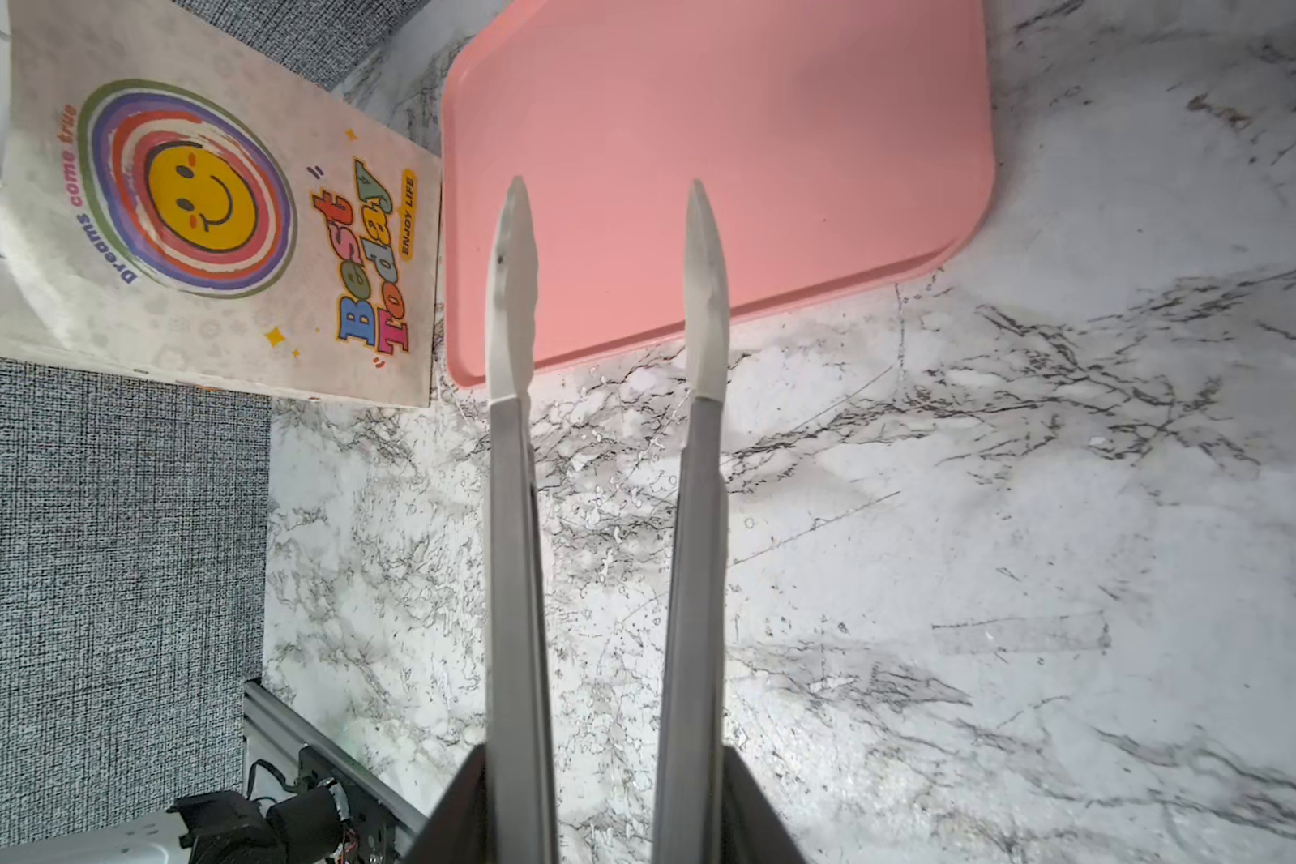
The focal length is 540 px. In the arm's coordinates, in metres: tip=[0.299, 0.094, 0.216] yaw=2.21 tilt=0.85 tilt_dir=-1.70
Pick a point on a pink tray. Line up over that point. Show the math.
Pink tray: pixel (818, 106)
Where the gripper would land: (880, 613)
Gap right in the picture ≈ -0.016 m
Gap up in the picture ≈ 0.235 m
Picture right, in the arm's axes = (cos(yaw), sin(yaw)) = (cos(2.21), sin(2.21)) = (-0.597, 0.803)
Picture up, in the arm's axes = (-sin(yaw), cos(yaw)) = (-0.803, -0.597)
Move = gap right × picture right + gap up × picture up = -0.016 × (-0.597, 0.803) + 0.235 × (-0.803, -0.597) = (-0.179, -0.153) m
New position = tip + move = (0.299, 0.094) + (-0.179, -0.153) = (0.120, -0.059) m
Length of the move = √((-0.179)² + (-0.153)²) = 0.235 m
Lined up before the move (within 0.02 m)? 0.235 ≥ 0.02, so no
